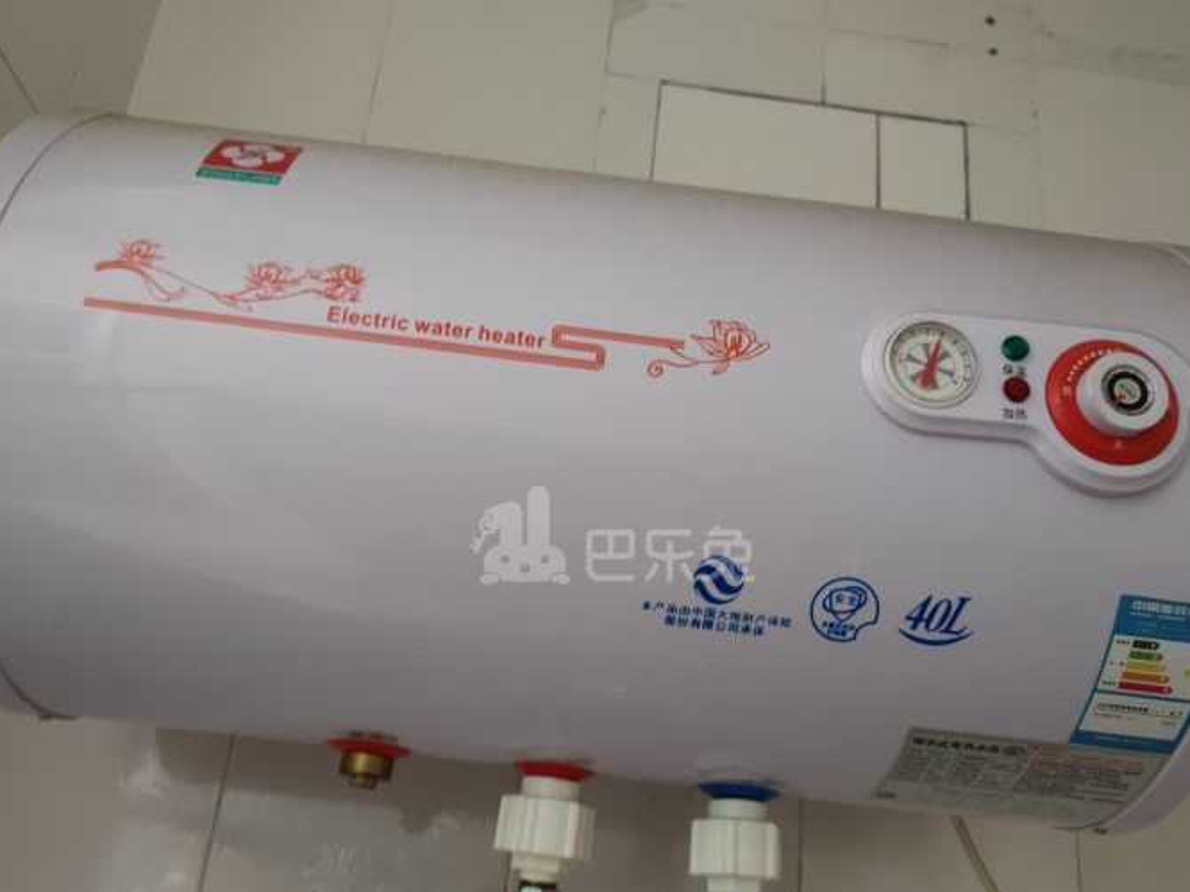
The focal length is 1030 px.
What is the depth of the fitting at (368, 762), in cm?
54.7
